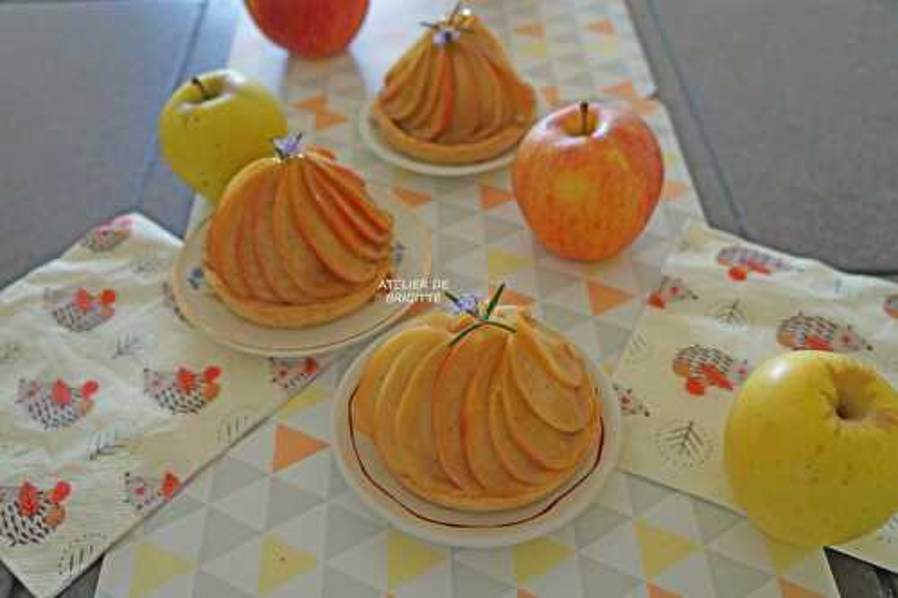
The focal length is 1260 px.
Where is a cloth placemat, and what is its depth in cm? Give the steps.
Pixel: (367, 555)
Edges: (108, 555), (825, 561)
Apparent size = √((825 − 108)² + (561 − 555)²) = 717 px
Real size ≈ 30.5 cm
Depth = focal length × real size / apparent size = 1260 × 30.5 / 717 = 53.6 cm
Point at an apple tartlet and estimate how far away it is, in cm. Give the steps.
Pixel: (478, 410)
Edges: (352, 397), (600, 422)
Apparent size = √((600 − 352)² + (422 − 397)²) = 249 px
Real size ≈ 10.4 cm
Depth = focal length × real size / apparent size = 1260 × 10.4 / 249 = 52.6 cm
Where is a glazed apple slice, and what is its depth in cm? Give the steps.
Pixel: (455, 401)
Edges: (449, 476), (471, 333)
Apparent size = √((471 − 449)² + (476 − 333)²) = 145 px
Real size ≈ 6.0 cm
Depth = focal length × real size / apparent size = 1260 × 6.0 / 145 = 52.1 cm
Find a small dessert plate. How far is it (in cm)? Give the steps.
Pixel: (449, 519)
Edges: (338, 462), (597, 491)
Apparent size = √((597 − 338)² + (491 − 462)²) = 261 px
Real size ≈ 10.9 cm
Depth = focal length × real size / apparent size = 1260 × 10.9 / 261 = 52.6 cm
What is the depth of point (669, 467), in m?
0.559
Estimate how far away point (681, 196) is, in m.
0.704
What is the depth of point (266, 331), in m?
0.617
